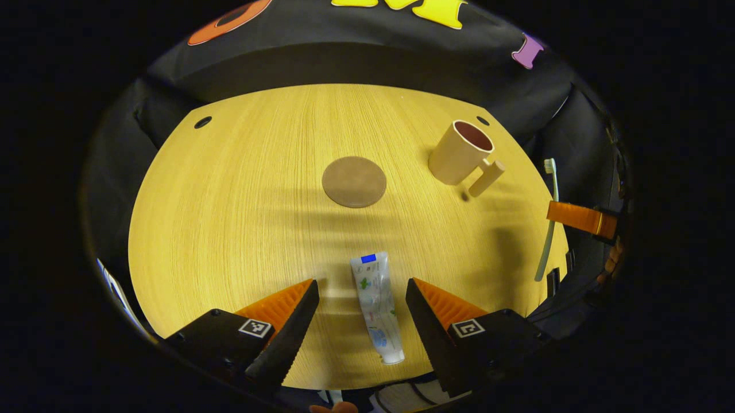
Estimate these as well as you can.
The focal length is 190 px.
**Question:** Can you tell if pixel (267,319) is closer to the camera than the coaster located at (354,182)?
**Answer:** yes

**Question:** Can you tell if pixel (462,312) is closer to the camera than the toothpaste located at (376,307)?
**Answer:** yes

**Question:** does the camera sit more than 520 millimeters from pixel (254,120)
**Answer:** no

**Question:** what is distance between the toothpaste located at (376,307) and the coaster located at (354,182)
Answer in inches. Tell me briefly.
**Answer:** The toothpaste located at (376,307) and the coaster located at (354,182) are 7.1 inches apart.

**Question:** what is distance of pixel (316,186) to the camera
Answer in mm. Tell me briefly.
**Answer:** In this image, the depth of pixel (316,186) is roughly 235 millimeters.

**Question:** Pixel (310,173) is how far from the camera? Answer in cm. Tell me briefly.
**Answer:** Pixel (310,173) appears at a camera distance of 24.2 centimeters.

